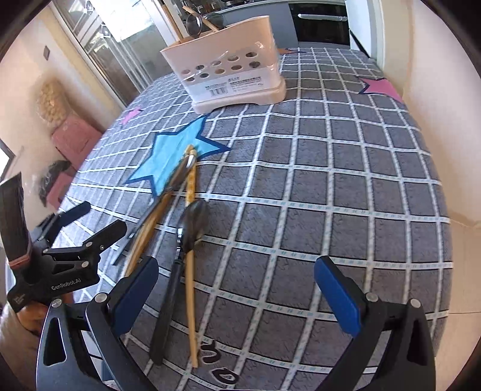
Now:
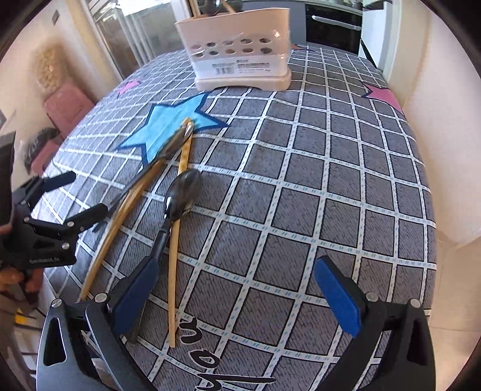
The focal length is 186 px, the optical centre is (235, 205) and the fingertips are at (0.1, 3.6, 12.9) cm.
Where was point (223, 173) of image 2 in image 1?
[229, 199]
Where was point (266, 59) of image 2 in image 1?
[256, 73]
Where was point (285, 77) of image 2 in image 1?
[279, 88]
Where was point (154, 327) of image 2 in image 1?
[177, 350]
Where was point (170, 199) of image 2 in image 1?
[181, 231]
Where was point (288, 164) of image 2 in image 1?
[291, 182]
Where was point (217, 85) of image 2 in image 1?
[214, 107]
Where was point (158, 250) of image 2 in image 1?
[175, 280]
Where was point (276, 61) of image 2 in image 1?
[266, 73]
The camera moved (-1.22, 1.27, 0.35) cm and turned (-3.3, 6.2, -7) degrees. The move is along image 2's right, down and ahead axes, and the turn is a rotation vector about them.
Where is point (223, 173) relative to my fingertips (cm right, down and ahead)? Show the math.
Same point in image 1: (229, 199)
Lens distortion: small
Without the rotation = (229, 199) rotated by (3.3, -6.2, 7) degrees = (210, 186)
Shift in x = 210 - 223 = -13 px
Pixels from centre = 210 - 235 = -25 px
Depth = (focal length * move right - pixels from centre * move ahead) / shift = (186 * (-1.22) - (-25) * 0.35) / (-13) = (-226.92 - (-8.75)) / (-13) = -218.17 / (-13) = 16.8 cm
Right of the camera = (x - centre x) * depth / focal length = (223 - 235) * 16.8 / 186 = -1.1 cm
Down from the camera = (y - centre y) * depth / focal length = (173 - 205) * 16.8 / 186 = -2.9 cm
From the fingertips = (right, down, depth) - fingertips = (-1.1, -2.9, 16.8) - (0.1, 3.6, 12.9) = (-1.2, -6.5, 3.9) cm
Between the fingers? no
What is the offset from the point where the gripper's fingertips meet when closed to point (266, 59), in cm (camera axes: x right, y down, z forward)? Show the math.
Same point in image 1: (256, 73)
Lens distortion: noticeable, but triangulation still works here
Without the rotation = (256, 73) rotated by (3.3, -6.2, 7) degrees = (253, 60)
Shift in x = 253 - 266 = -13 px
Pixels from centre = 253 - 235 = 18 px
Depth = (focal length * move right - pixels from centre * move ahead) / shift = (186 * (-1.22) - 18 * 0.35) / (-13) = (-226.92 - 6.3) / (-13) = -233.22 / (-13) = 17.9 cm
Right of the camera: about 3.9 cm
Down from the camera: about -18.7 cm
From the fingertips = (right, down, depth) - fingertips = (3.9, -18.7, 17.9) - (0.1, 3.6, 12.9) = (3.8, -22.3, 5.0) cm
Between the fingers? no
